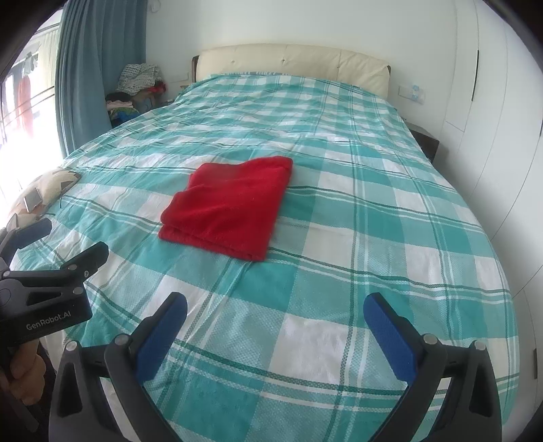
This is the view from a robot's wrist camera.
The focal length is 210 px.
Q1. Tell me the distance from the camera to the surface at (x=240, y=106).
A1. I'd say 103.2 centimetres.

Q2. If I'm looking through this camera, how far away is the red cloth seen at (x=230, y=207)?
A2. Somewhere near 32.7 centimetres.

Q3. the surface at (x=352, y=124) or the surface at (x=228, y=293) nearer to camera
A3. The closer one is the surface at (x=228, y=293).

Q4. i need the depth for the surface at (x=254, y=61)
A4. Roughly 123.2 centimetres from the viewpoint.

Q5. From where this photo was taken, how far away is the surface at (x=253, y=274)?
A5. That's 27.3 centimetres.

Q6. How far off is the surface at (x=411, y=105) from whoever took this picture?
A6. About 127.8 centimetres.

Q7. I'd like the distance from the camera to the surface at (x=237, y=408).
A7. That's 14.9 centimetres.

